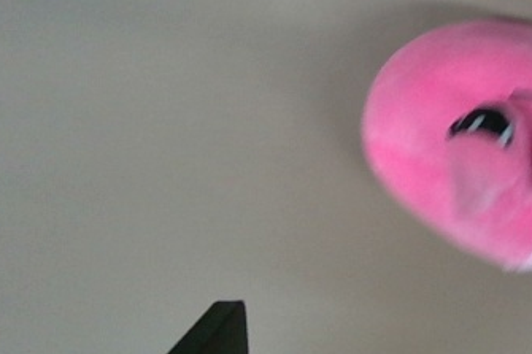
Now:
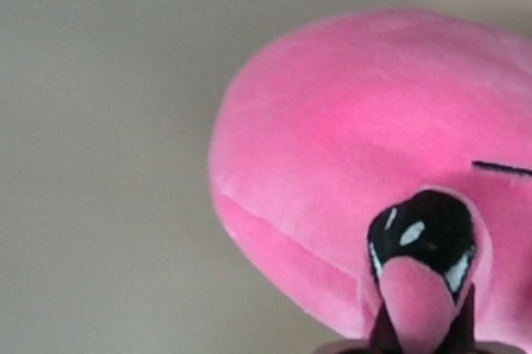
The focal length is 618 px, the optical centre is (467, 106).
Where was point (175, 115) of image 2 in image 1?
[270, 164]
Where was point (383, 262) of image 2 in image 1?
moved
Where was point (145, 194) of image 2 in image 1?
[241, 239]
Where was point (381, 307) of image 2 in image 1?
on the gripper
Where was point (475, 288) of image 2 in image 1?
moved
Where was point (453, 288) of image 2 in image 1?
moved
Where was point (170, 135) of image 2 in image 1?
[266, 184]
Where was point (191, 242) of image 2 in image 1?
[284, 282]
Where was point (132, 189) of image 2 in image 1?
[228, 235]
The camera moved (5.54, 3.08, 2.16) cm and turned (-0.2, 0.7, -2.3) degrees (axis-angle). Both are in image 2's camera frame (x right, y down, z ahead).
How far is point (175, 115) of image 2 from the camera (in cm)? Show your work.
Match in image 1: (270, 164)
Lens distortion: small
With the camera's turn undone = (270, 164) rotated by (0.2, -0.7, 2.3) degrees = (260, 154)
Parallax in x = 260 - 175 = 85 px
Pixels from centre = 260 - 467 = -207 px
Depth = (focal length × move right - pixels from centre × move ahead) / parallax = (618 × 5.54 - (-207) × 2.16) / 85 = (3423.72 - (-447.12)) / 85 = 3870.84 / 85 = 45.5 cm
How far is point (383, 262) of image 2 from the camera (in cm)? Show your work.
Match in image 1: it moved, so can't triangulate
Depth ≈ 13.7 cm
